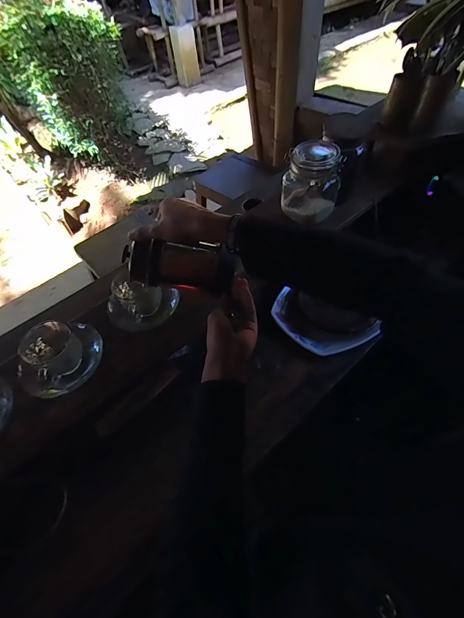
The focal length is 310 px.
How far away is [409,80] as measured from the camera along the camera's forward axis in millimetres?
709

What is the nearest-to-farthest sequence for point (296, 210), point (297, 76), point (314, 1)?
point (296, 210)
point (314, 1)
point (297, 76)

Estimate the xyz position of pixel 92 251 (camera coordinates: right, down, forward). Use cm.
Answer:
(-50.3, -20.9, 111.5)

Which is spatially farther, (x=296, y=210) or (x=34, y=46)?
(x=34, y=46)

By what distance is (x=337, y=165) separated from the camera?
627mm

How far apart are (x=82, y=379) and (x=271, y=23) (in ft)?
4.620

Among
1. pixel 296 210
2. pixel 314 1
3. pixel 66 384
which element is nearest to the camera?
pixel 66 384

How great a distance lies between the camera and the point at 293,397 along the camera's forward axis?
62.7cm

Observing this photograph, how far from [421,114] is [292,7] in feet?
2.200

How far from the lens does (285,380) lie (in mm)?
649

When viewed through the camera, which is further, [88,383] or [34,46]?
[34,46]

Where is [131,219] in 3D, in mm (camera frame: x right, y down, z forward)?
(-404, -362, 1251)

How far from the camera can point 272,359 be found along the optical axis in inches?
26.40

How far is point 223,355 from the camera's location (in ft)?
1.365

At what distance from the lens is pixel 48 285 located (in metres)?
2.146

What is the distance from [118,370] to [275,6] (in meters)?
1.353

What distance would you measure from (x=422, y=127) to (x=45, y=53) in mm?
2489

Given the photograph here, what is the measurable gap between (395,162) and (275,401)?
0.704m

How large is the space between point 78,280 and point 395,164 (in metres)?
2.049

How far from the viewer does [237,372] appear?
40.8cm

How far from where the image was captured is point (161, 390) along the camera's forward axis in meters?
0.658

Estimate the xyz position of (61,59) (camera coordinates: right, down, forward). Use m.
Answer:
(-1.167, -1.709, 2.120)
